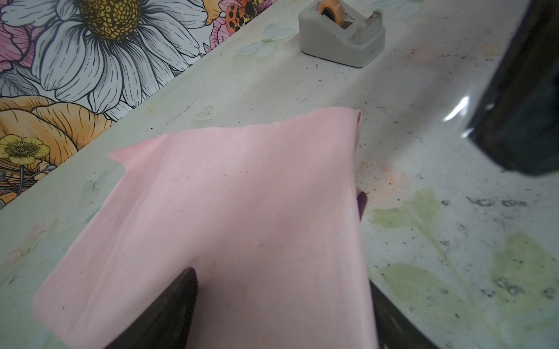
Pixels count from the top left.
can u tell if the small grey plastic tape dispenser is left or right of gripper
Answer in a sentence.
For the small grey plastic tape dispenser, it's right.
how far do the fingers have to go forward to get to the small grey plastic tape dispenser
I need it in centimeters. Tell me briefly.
Still 23.4 cm.
